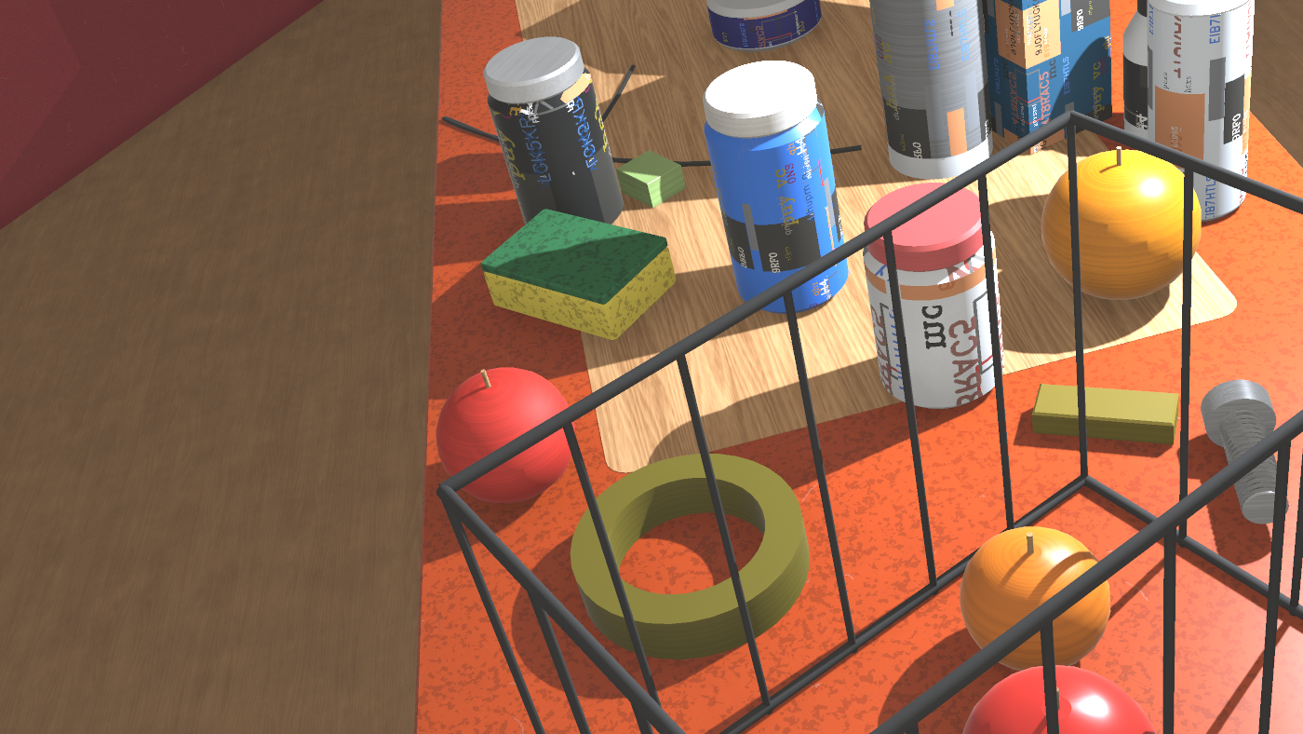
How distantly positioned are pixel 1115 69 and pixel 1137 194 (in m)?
0.270

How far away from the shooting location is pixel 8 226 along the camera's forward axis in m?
3.020

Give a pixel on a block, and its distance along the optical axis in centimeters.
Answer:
(651, 178), 96.2 centimeters

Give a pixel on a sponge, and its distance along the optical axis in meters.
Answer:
[580, 273], 0.865 meters

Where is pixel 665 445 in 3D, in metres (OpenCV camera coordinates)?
(0.008, 0.042, 0.779)

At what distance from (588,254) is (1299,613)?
442 mm

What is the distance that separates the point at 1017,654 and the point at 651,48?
687 mm

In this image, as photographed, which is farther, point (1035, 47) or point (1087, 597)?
point (1035, 47)

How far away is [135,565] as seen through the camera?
2.090 m

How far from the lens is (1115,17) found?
1.041 meters

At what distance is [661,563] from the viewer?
0.713 m

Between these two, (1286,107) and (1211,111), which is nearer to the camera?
(1211,111)

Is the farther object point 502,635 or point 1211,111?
point 1211,111

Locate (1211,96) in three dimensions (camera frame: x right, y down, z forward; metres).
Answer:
(0.297, -0.143, 0.781)

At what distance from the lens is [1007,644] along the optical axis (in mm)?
380

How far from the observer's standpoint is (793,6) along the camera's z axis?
3.583 ft

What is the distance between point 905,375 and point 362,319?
1974 millimetres

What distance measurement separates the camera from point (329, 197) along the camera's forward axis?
2.833 metres

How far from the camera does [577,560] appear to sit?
0.692 metres
